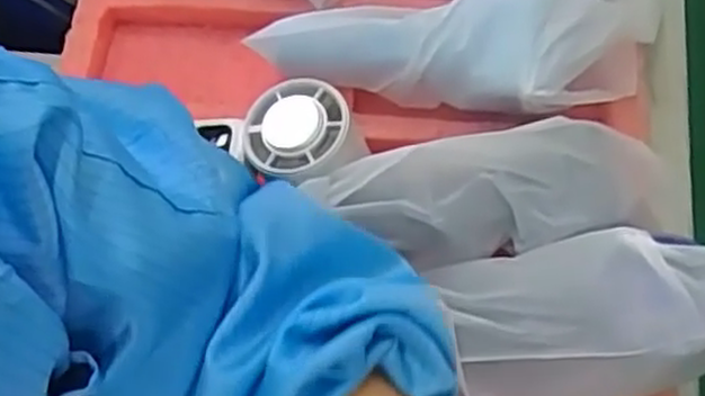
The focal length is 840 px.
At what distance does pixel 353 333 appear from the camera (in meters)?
0.313

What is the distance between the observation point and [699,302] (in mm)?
352

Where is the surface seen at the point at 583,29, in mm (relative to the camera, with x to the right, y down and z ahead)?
(115, -84, 428)

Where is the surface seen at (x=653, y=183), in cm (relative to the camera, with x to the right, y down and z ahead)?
(15.4, -0.7, 44.7)

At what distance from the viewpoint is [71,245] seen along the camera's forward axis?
0.851 ft

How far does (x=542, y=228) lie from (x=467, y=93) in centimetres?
8.9

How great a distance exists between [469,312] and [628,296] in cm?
6.8

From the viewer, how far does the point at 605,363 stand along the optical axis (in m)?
0.361

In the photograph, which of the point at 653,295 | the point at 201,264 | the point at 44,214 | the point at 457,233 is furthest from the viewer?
the point at 457,233

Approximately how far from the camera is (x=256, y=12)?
0.496 m

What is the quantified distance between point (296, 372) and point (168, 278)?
0.062 metres

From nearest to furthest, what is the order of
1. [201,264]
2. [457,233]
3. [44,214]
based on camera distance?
[44,214], [201,264], [457,233]

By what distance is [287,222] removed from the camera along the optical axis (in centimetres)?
34.6

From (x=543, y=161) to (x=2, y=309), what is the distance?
0.257 metres

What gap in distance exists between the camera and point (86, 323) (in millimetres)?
299

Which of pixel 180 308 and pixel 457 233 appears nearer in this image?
pixel 180 308

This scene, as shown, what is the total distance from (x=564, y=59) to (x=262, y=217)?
0.597 feet

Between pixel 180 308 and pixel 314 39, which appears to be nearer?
pixel 180 308

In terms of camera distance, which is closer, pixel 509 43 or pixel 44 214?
pixel 44 214

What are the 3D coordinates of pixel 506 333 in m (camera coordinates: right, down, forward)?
(0.067, 0.059, 0.377)

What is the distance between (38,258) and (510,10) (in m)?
0.274

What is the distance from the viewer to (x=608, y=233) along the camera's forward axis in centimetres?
38.1

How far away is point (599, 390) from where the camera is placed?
0.370 meters
